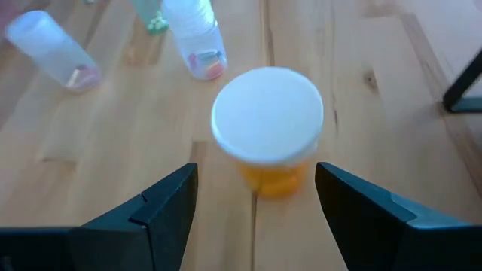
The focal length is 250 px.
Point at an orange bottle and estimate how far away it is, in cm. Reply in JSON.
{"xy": [268, 135], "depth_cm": 11.2}
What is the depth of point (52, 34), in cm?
18.5
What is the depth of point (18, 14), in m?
0.32
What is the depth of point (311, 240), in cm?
13.2
